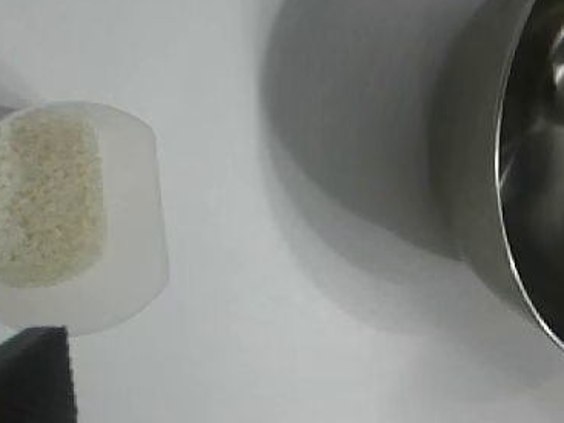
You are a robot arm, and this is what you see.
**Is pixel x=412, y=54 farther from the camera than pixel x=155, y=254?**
Yep

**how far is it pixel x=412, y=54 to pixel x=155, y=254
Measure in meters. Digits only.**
0.189

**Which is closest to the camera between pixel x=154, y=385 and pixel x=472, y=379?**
pixel x=154, y=385

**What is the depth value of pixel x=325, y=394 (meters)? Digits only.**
0.404

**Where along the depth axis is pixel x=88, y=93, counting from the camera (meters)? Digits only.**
0.331

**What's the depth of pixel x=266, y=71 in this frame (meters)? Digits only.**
0.369

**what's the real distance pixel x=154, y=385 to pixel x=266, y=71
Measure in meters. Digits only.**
0.149

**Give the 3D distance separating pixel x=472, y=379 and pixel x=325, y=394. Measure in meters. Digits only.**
0.101

